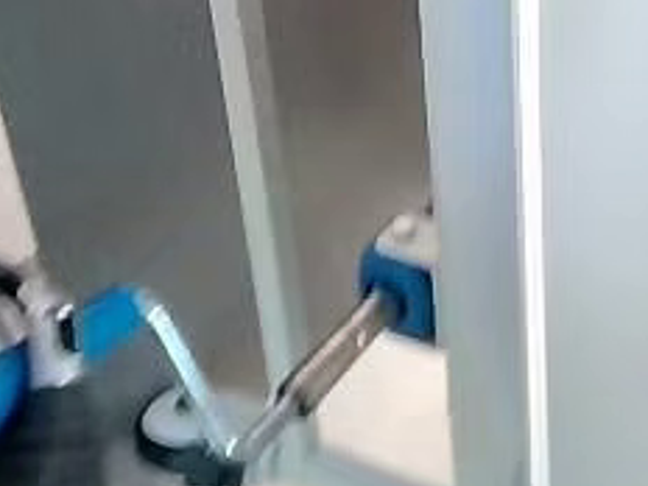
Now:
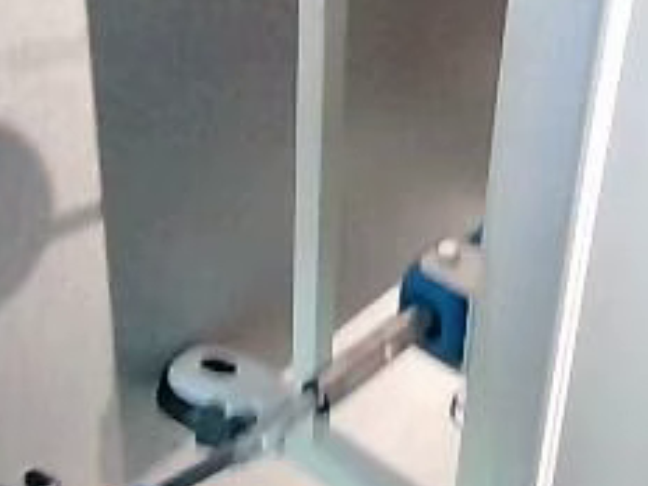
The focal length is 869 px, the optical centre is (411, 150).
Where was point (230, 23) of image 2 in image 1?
[141, 47]
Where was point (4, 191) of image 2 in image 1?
out of view
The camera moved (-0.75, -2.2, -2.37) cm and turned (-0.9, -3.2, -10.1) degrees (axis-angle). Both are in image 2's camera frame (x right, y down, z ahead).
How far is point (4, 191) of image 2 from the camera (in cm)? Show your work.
Match in image 1: out of view, so can't triangulate
Depth by eye ≈ 70.7 cm
